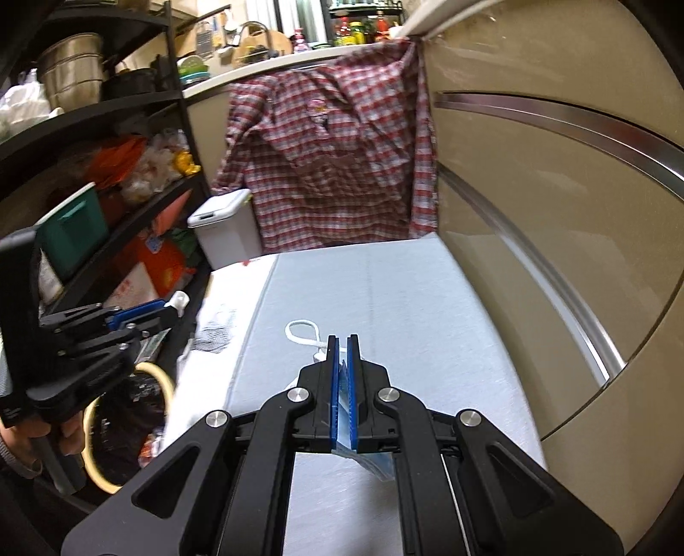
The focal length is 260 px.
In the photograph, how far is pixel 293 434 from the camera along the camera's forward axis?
0.067 m

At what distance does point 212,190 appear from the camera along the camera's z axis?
0.965m

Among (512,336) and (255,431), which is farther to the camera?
(512,336)

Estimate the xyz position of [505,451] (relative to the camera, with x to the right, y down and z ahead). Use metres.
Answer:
(0.044, 0.046, 0.050)

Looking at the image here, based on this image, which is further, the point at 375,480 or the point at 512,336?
the point at 512,336

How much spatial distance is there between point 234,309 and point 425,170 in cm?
55.7

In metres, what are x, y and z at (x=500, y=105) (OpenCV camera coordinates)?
(0.219, -0.240, 0.252)

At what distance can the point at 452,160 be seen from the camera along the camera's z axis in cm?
47.9

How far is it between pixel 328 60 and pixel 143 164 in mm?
753

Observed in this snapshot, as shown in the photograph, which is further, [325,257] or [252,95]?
[252,95]

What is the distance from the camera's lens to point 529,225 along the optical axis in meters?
0.265

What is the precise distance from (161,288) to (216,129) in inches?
25.42

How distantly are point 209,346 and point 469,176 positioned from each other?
1.781 ft

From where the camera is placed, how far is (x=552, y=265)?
0.745ft

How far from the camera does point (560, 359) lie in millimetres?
209

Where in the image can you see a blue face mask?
(344, 377)

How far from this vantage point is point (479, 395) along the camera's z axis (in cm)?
27.4

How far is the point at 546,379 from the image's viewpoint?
0.762 feet
